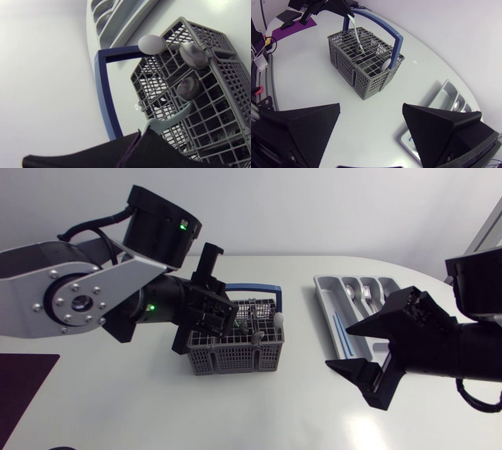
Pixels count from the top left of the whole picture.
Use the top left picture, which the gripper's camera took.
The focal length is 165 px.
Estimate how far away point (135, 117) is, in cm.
52.5
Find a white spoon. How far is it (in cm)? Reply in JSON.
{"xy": [151, 43], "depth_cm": 20.8}
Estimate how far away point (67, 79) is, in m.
0.715
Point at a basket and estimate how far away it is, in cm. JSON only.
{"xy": [228, 104], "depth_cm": 16.0}
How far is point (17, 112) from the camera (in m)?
0.519
